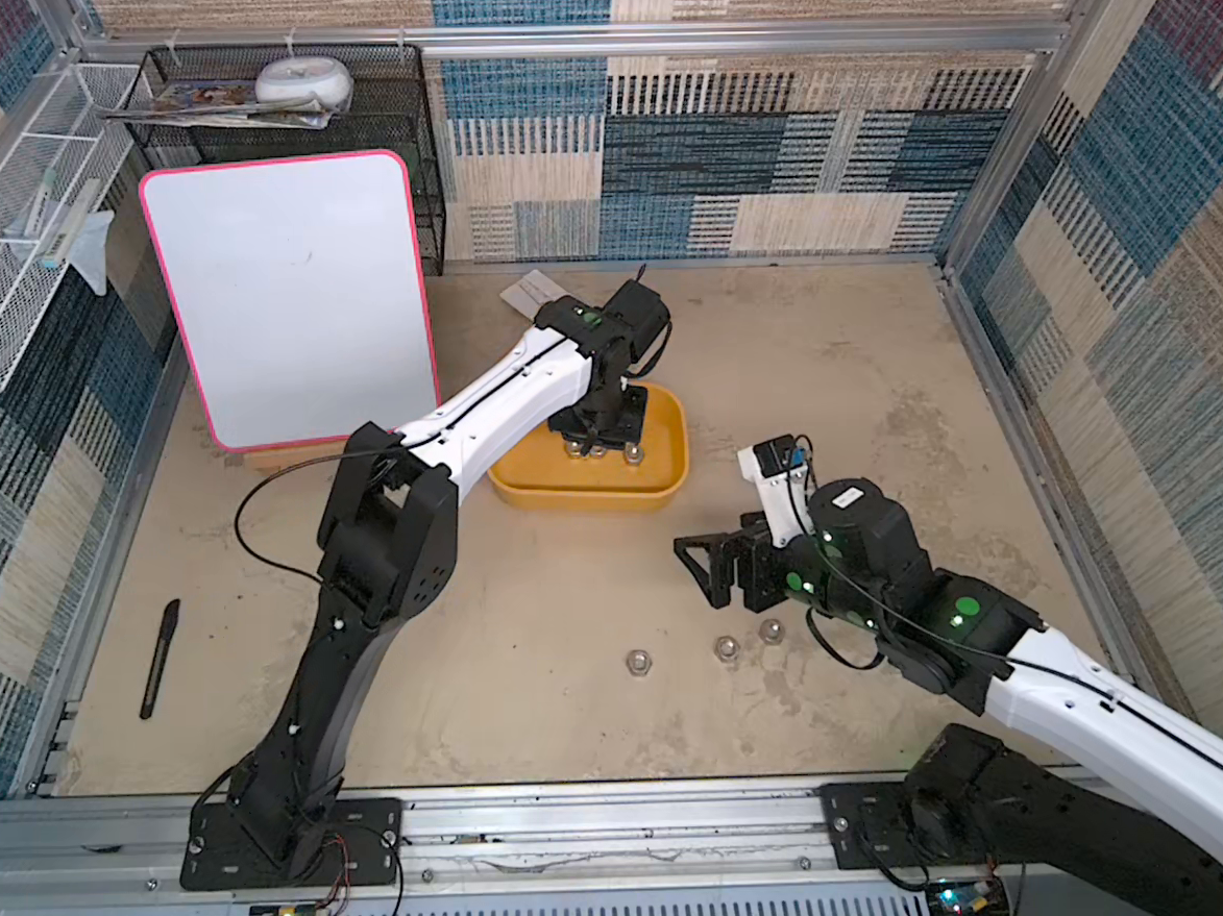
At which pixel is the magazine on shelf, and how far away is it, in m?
(208, 101), 0.934 m
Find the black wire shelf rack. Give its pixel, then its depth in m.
(391, 80), 0.971 m
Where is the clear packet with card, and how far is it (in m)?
(528, 296), 1.180 m
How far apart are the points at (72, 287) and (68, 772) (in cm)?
48.9
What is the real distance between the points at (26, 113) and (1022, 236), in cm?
125.0
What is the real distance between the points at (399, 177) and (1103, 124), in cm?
82.2
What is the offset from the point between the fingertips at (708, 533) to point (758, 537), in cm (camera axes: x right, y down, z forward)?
2.3, -2.1, -10.1
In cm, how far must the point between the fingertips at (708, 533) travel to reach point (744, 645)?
17.0
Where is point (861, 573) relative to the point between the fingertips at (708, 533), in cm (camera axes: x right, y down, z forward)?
7.8, -1.5, -19.0
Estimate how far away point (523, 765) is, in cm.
79.2
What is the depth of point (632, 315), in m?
0.765
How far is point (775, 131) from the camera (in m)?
1.097
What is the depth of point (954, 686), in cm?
55.4
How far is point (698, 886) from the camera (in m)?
0.731
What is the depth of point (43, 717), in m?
0.875
